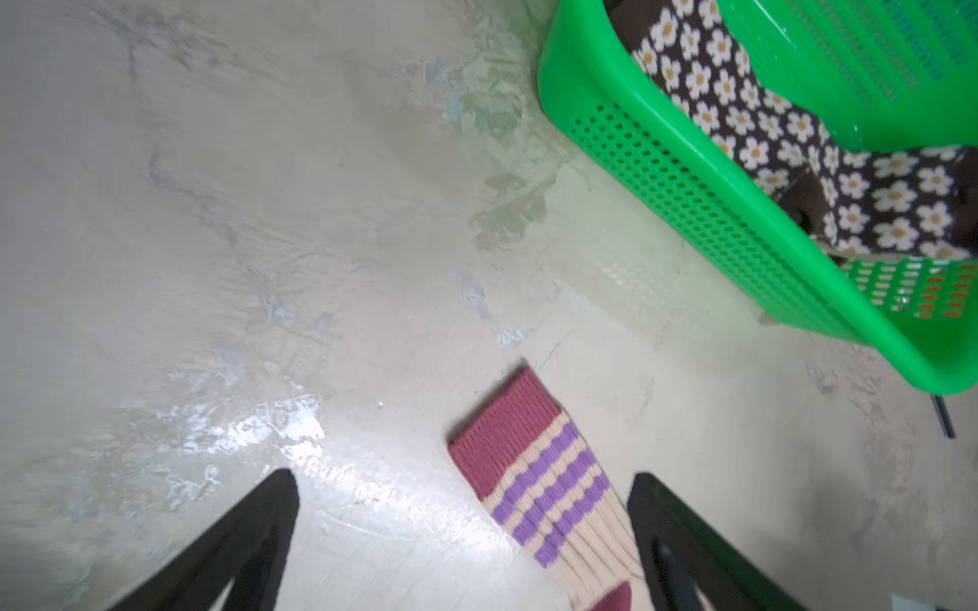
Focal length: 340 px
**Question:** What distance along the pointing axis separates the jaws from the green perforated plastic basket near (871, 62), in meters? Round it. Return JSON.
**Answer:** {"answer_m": 0.27}

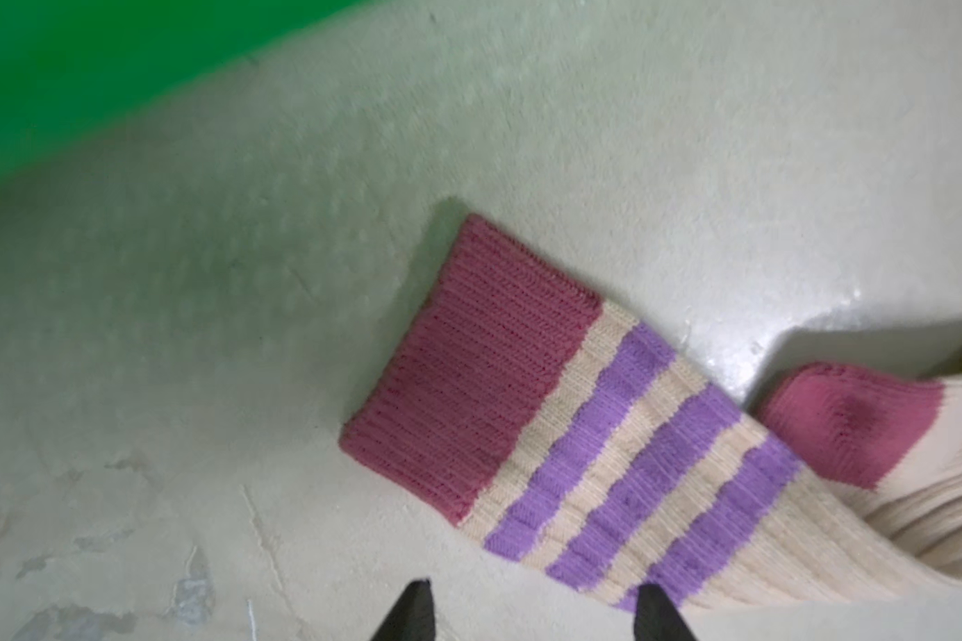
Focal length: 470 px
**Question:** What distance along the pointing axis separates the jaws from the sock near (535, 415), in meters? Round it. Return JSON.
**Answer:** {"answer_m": 0.05}

